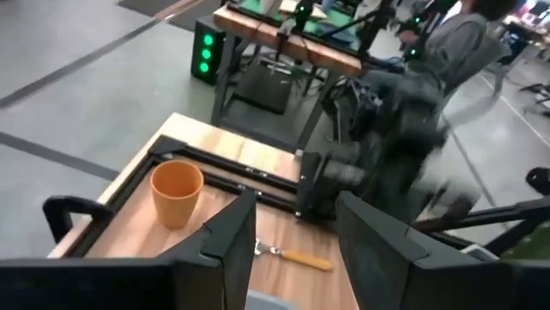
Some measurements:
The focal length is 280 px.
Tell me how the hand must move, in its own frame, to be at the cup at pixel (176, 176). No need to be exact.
Left: 18 centimeters, then down: 14 centimeters, then forward: 34 centimeters

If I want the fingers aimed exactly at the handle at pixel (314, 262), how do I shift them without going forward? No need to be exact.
Right: 6 centimeters, then down: 30 centimeters

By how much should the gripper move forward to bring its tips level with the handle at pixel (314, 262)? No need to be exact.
About 32 centimeters

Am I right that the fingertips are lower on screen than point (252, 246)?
No

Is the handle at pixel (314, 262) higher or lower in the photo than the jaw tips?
Lower

